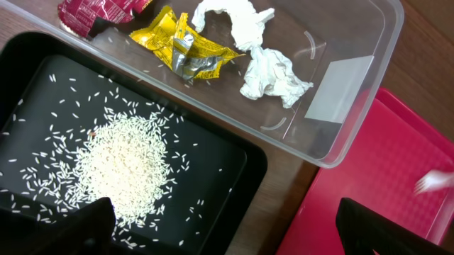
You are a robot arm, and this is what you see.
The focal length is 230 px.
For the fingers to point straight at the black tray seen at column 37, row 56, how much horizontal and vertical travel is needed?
left 18.3 cm / up 3.8 cm
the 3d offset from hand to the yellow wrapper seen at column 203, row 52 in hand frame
left 2.5 cm / up 3.7 cm / forward 18.4 cm
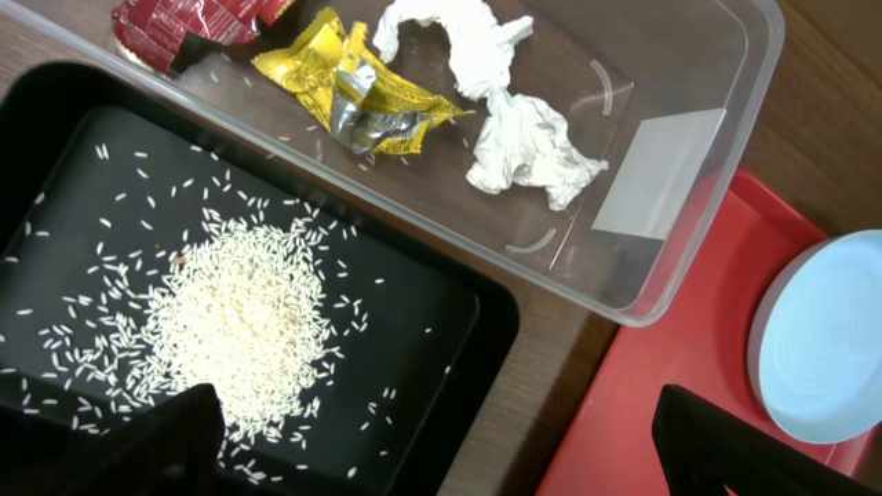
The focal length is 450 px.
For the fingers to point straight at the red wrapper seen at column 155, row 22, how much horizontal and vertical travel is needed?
left 13.9 cm / up 7.7 cm
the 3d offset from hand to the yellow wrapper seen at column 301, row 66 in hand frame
left 7.8 cm / up 5.5 cm / forward 19.4 cm
